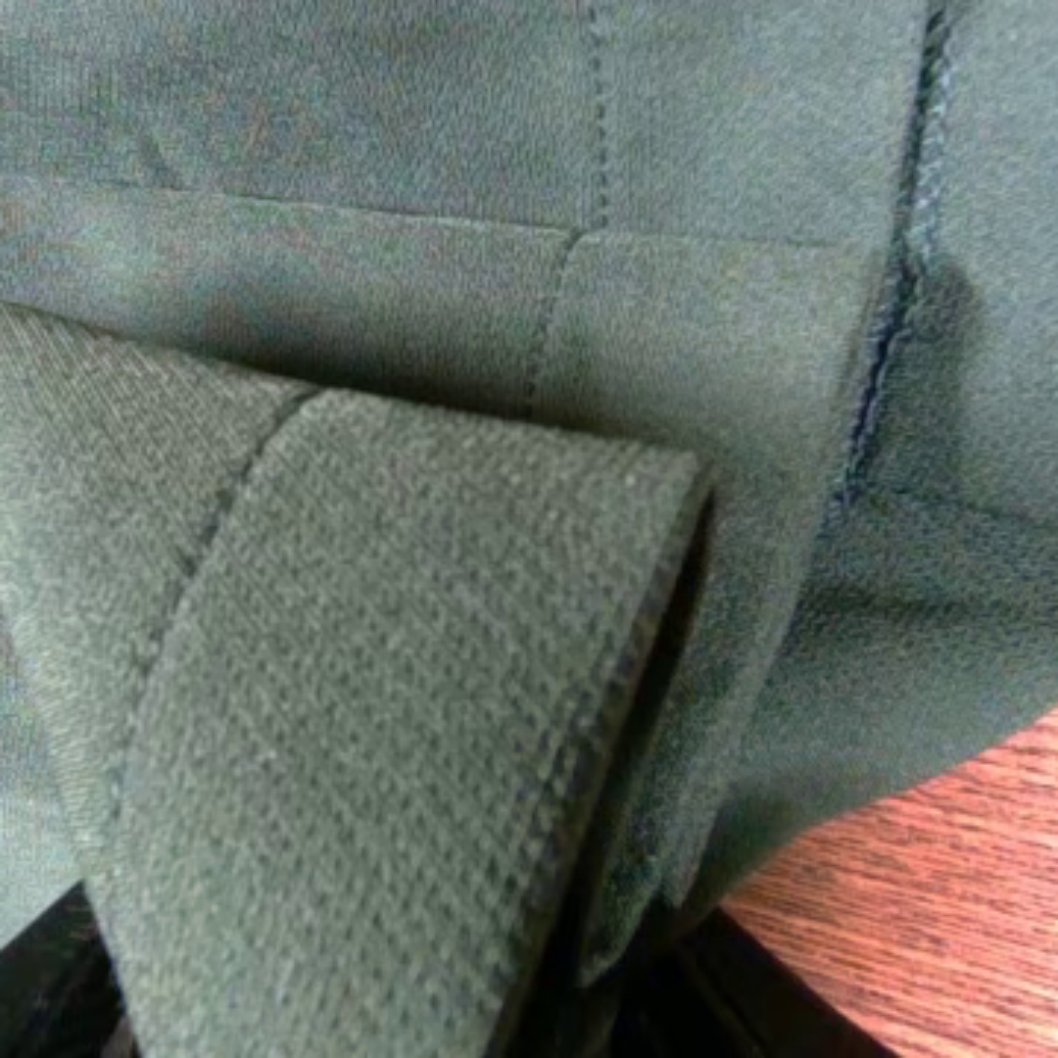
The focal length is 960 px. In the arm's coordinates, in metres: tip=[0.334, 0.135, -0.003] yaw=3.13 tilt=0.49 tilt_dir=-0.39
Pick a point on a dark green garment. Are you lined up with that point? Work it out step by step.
Dark green garment: at (906, 342)
Spot straight below the gripper: (431, 843)
Gap right in the picture: about 0.038 m
Gap up in the picture: about 0.053 m
Picture right, in the arm's axes = (cos(yaw), sin(yaw)) = (cos(3.13), sin(3.13)) = (-1.000, 0.012)
Picture up, in the arm's axes = (-sin(yaw), cos(yaw)) = (-0.012, -1.000)
Move = gap right * picture right + gap up * picture up = 0.038 * (-1.000, 0.012) + 0.053 * (-0.012, -1.000) = (-0.039, -0.053) m
Target = tip + move = (0.334, 0.135) + (-0.039, -0.053) = (0.295, 0.082) m
Distance to move = sqrt((-0.039)^2 + (-0.053)^2) = 0.066 m
Lined up (within 0.02 m)? 0.066 >= 0.02, so no
